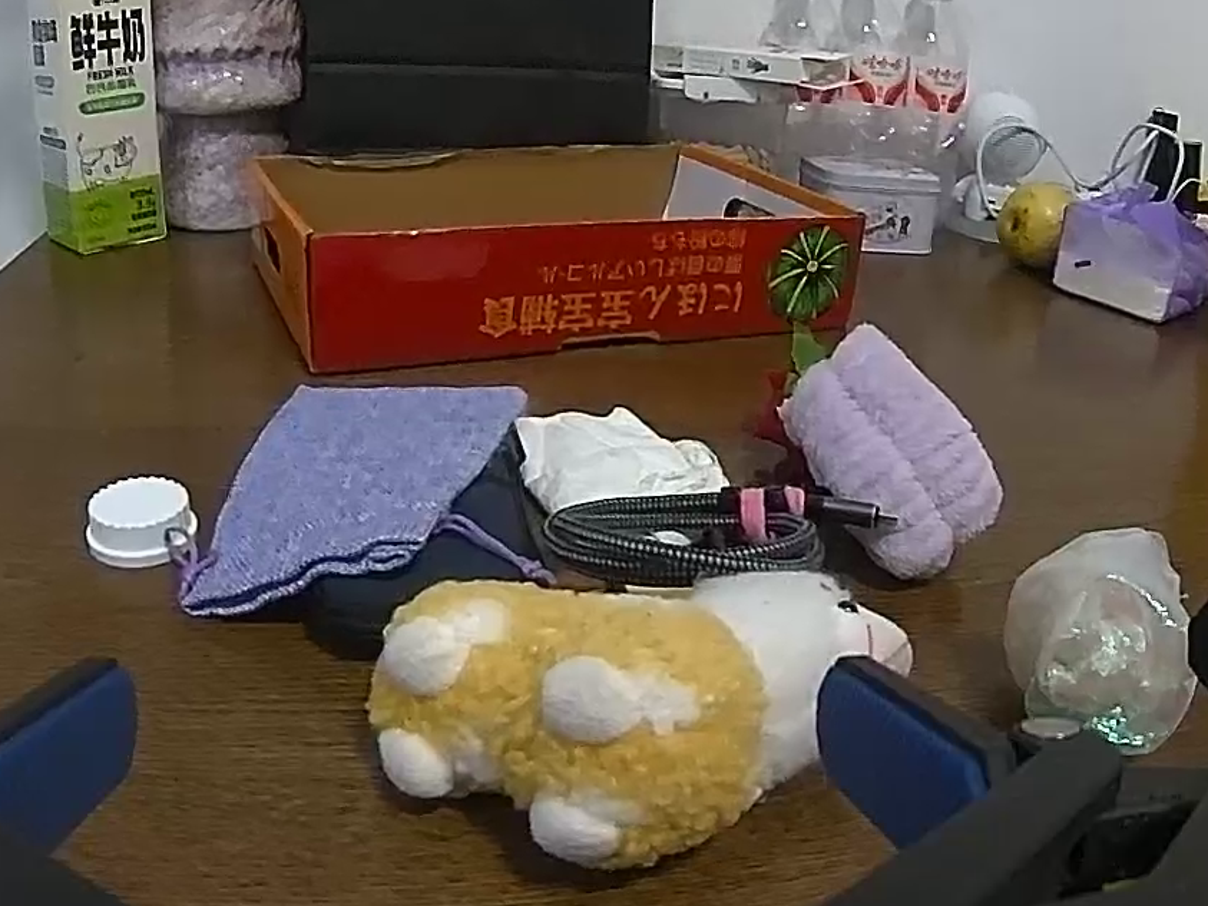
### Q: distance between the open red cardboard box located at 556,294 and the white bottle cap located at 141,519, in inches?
10.4 inches

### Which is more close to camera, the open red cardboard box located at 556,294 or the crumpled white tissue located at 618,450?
the crumpled white tissue

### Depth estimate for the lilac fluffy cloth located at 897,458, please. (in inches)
13.9 inches

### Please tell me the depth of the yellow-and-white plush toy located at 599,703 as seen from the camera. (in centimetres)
21.3 centimetres

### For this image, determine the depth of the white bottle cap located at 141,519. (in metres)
0.362 metres

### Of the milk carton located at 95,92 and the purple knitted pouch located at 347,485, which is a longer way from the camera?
the milk carton

